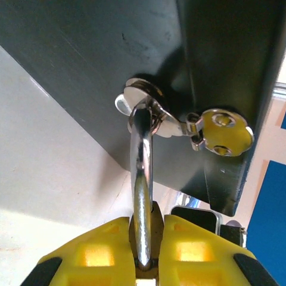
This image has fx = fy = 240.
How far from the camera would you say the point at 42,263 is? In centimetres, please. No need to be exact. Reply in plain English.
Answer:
In camera coordinates, the point at 42,263 has a depth of 6 centimetres.
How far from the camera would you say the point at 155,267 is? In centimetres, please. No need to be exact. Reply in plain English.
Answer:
In camera coordinates, the point at 155,267 has a depth of 7 centimetres.
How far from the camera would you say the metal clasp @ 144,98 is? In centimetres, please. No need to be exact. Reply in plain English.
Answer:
In camera coordinates, the metal clasp @ 144,98 has a depth of 7 centimetres.
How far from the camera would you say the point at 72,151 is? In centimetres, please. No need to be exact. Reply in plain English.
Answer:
In camera coordinates, the point at 72,151 has a depth of 13 centimetres.
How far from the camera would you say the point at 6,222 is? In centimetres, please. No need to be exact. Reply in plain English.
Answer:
In camera coordinates, the point at 6,222 has a depth of 10 centimetres.
